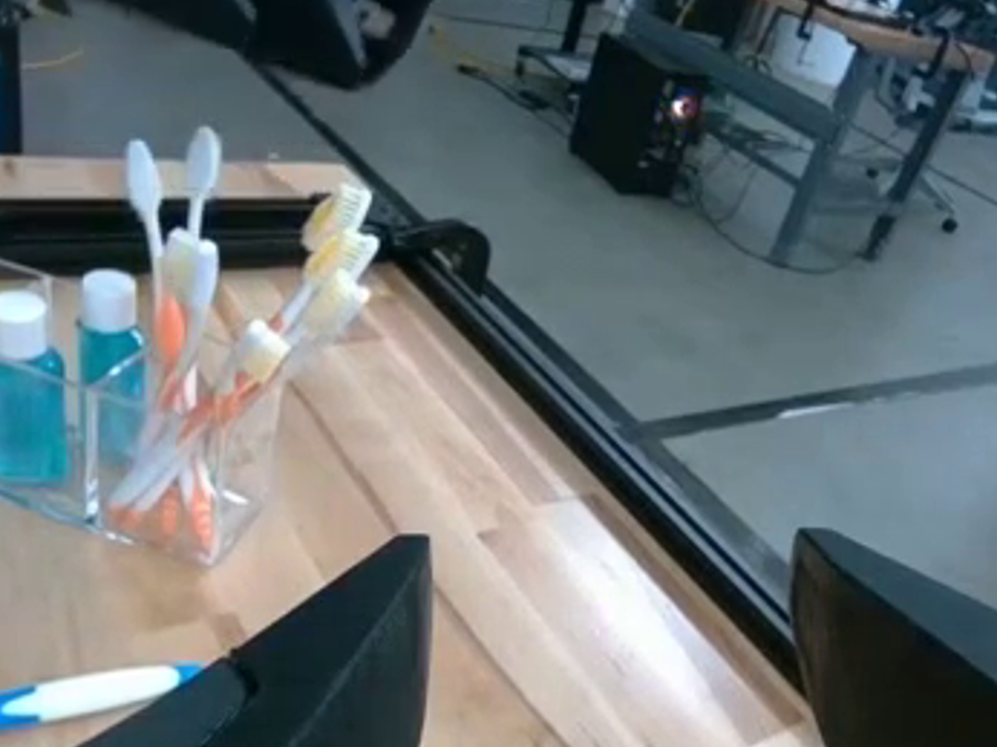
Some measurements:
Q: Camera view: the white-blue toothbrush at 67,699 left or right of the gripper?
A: left
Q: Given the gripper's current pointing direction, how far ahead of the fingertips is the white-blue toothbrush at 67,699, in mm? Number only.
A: 188
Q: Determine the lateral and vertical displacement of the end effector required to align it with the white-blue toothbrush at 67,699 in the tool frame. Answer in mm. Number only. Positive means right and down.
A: (-184, 160)
